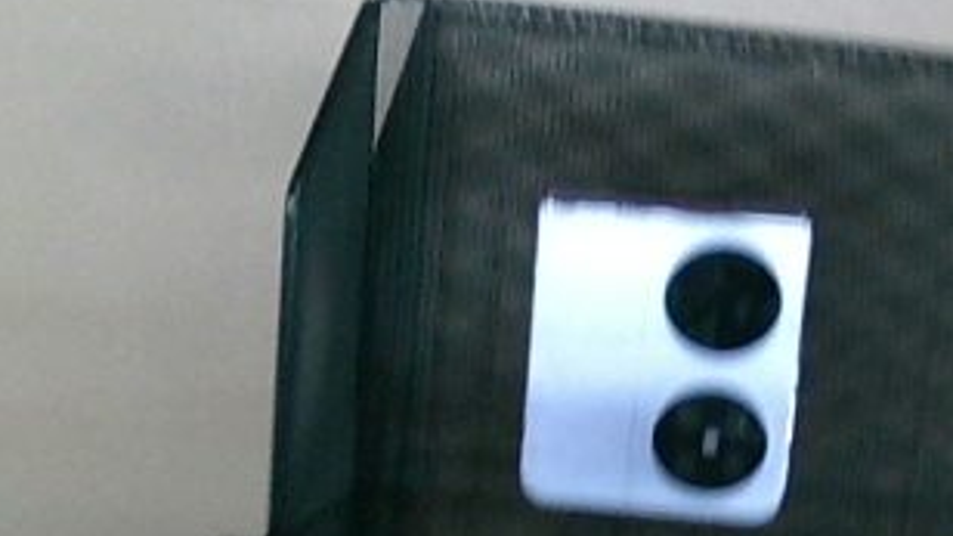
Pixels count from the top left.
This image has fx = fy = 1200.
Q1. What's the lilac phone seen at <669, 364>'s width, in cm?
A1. about 7.4 cm

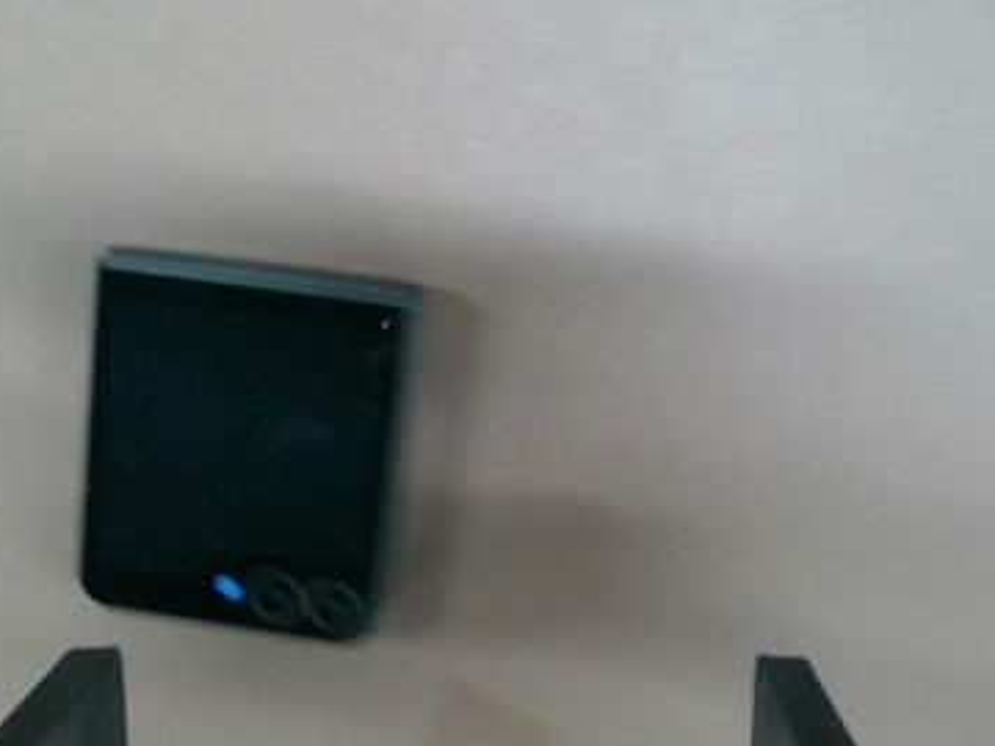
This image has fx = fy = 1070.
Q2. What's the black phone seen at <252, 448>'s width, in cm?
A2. about 7.0 cm

